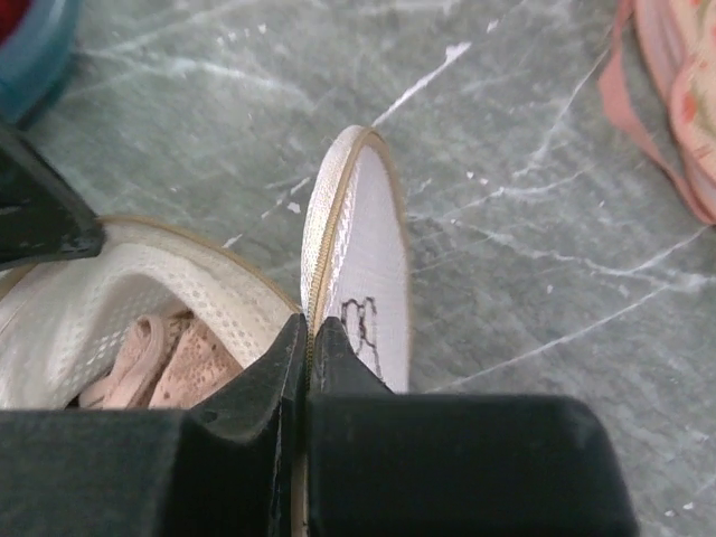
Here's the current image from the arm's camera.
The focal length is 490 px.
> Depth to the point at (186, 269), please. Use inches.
7.5 inches
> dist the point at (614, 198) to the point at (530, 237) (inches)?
2.8 inches
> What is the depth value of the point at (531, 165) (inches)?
13.5 inches
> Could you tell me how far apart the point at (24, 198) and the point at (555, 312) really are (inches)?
11.9 inches
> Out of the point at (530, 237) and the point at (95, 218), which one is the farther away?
The point at (530, 237)
